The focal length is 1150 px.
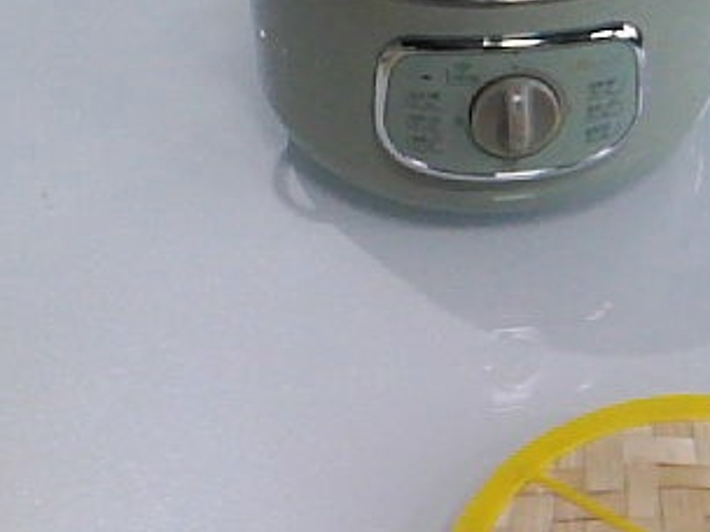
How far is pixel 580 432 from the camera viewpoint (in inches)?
18.44

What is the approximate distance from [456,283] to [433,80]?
10.7 cm

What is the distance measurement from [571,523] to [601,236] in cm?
19.0

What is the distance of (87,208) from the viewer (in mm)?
616

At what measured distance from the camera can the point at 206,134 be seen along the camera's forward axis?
654 millimetres

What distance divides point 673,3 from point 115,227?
0.297 meters

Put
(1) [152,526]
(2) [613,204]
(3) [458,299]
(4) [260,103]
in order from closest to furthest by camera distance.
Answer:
1. (1) [152,526]
2. (3) [458,299]
3. (2) [613,204]
4. (4) [260,103]

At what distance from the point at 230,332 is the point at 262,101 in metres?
0.179

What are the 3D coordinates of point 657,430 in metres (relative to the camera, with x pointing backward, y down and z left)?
(-0.463, 0.067, -0.123)

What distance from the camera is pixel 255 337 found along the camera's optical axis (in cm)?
54.4

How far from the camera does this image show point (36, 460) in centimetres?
50.1

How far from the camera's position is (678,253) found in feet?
1.861

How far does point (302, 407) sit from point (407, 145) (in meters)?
0.129

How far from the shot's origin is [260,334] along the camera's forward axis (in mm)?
545

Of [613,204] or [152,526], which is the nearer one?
[152,526]

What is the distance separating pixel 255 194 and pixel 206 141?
5.6 cm

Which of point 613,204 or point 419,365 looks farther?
point 613,204

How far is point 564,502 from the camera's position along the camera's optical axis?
44.0cm

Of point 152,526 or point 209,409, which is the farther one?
point 209,409

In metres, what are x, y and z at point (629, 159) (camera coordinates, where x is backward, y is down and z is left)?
(-0.553, -0.051, -0.132)

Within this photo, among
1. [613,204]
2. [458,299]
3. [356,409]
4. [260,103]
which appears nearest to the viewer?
[356,409]

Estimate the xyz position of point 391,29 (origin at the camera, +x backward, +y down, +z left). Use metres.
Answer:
(-0.499, -0.101, -0.016)

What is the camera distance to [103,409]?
0.519 meters
